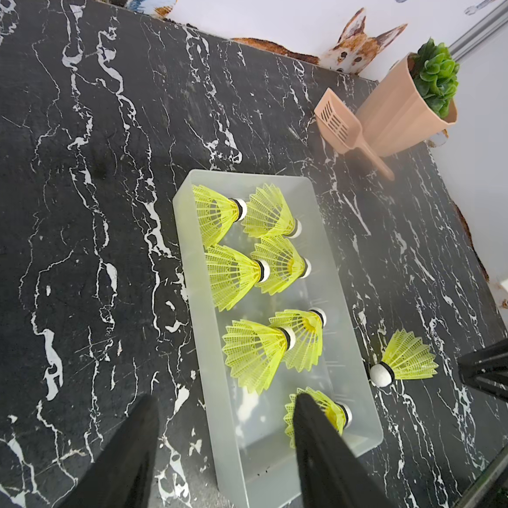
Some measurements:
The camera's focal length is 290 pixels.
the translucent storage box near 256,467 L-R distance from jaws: 2.8 centimetres right
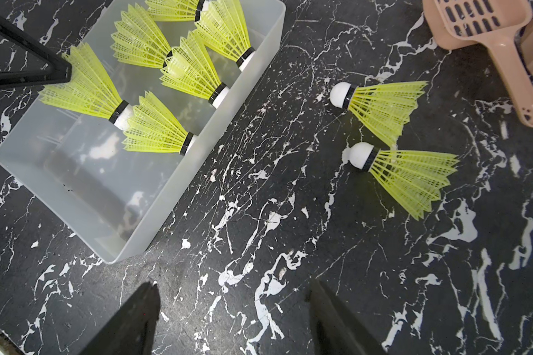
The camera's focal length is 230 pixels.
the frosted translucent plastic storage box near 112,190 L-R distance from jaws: 14.5 centimetres left
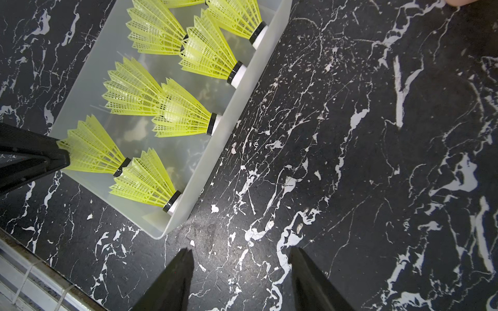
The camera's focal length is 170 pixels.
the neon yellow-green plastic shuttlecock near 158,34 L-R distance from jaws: 9.7 centimetres left
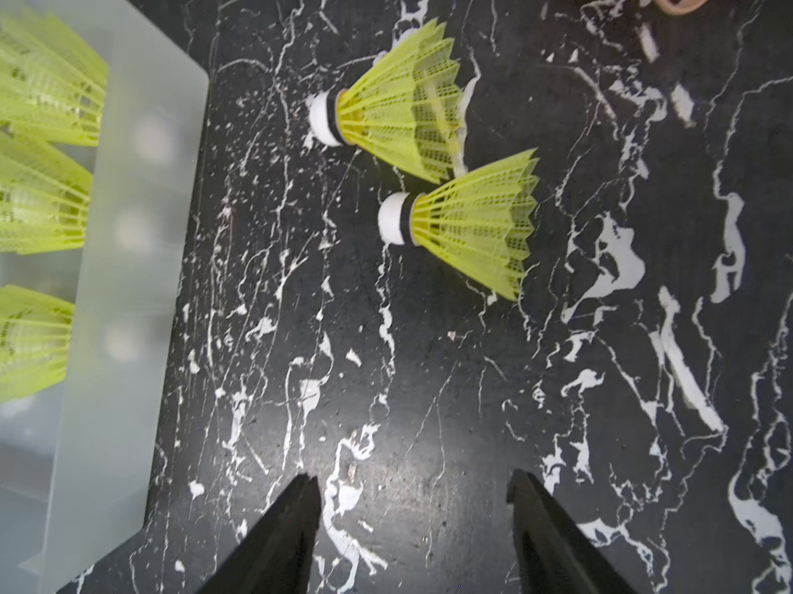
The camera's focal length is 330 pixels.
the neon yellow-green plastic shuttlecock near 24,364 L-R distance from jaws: 22.2 centimetres left
